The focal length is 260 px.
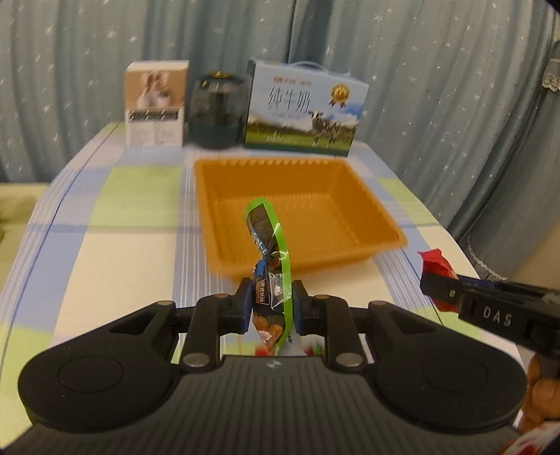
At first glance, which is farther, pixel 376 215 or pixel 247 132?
pixel 247 132

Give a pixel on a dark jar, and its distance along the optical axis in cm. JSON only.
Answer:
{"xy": [215, 110], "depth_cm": 50.3}

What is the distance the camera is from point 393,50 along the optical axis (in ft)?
2.075

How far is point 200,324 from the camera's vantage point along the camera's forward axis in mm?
79

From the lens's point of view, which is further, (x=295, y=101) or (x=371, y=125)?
(x=371, y=125)

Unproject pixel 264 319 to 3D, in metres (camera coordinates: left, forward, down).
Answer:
(0.005, 0.136, 0.053)

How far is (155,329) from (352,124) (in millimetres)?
630

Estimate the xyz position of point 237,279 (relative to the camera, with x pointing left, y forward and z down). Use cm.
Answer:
(4.3, 30.9, 6.9)

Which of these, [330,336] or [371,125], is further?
[371,125]

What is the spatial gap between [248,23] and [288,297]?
67.9 cm

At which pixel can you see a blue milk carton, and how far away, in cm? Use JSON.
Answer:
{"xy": [304, 108], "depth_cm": 54.4}

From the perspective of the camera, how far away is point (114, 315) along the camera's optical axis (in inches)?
9.58

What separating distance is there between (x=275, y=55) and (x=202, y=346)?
27.05 inches

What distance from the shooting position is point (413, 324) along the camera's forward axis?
77 mm

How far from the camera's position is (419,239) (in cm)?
44.6

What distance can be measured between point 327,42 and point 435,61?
1.449ft

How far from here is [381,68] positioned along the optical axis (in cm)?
67.2

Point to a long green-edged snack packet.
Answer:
(269,245)

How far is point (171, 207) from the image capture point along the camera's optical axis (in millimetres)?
393

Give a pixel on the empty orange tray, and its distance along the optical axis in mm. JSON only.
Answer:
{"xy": [381, 224], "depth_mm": 373}

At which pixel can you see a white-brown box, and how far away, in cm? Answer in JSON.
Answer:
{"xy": [155, 103], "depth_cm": 46.3}

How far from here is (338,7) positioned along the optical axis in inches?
20.21

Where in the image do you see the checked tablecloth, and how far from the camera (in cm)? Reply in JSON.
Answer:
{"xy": [116, 252], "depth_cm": 30.7}
